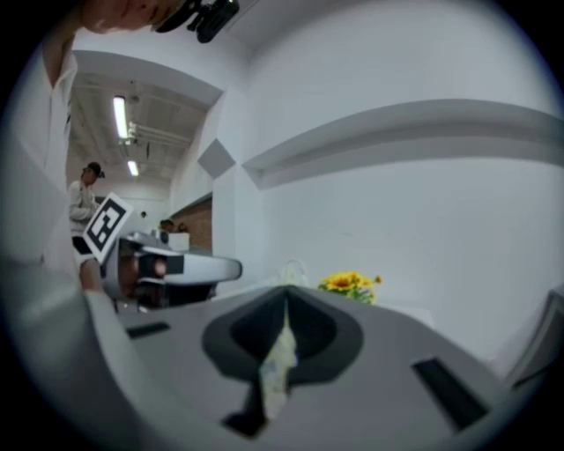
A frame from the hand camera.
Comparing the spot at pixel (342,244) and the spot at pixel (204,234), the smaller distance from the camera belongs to the spot at pixel (342,244).
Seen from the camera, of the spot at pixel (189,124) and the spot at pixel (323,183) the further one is the spot at pixel (189,124).
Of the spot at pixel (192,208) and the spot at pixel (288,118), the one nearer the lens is the spot at pixel (288,118).
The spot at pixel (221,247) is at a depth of 88.7 cm.
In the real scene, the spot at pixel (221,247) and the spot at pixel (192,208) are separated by 177.2 cm, point to point.
